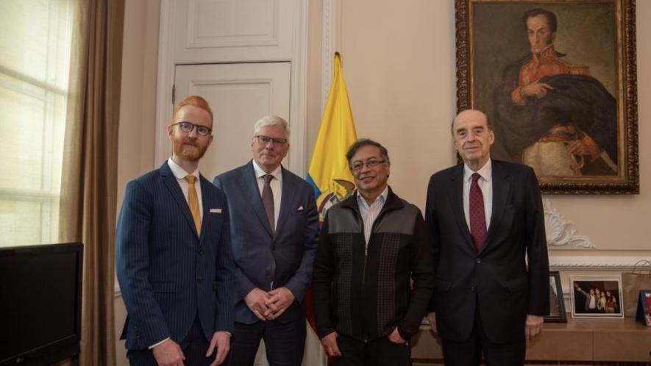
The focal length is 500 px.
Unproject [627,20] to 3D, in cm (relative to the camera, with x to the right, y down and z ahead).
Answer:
(199, -107, 332)

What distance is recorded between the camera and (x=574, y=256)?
130 inches

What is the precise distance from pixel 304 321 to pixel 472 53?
6.99 feet

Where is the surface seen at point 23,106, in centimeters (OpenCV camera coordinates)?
(-142, -36, 236)

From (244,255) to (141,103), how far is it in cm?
176

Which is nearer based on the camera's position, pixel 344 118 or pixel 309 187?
pixel 309 187

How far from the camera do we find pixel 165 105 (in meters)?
3.61

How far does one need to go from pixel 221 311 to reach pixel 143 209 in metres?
0.50

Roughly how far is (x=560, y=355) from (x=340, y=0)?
2667 mm

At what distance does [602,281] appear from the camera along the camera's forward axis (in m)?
3.13

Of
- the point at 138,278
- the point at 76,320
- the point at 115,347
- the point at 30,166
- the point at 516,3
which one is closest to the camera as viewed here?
the point at 138,278

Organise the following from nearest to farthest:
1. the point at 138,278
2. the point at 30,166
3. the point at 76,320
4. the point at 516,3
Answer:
the point at 138,278, the point at 76,320, the point at 30,166, the point at 516,3

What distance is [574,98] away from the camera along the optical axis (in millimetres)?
3303

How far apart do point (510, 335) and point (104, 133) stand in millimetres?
2238

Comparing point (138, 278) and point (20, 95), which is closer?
point (138, 278)

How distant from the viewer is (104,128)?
2.71 metres

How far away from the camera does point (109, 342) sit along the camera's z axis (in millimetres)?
2691

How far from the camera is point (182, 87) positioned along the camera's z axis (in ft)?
11.9

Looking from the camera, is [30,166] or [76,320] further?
[30,166]

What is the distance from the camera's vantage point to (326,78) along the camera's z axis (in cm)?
351

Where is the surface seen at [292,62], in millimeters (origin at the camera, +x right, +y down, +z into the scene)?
(-234, -856, 3566)

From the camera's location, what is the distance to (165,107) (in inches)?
142

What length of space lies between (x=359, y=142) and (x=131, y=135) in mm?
1755
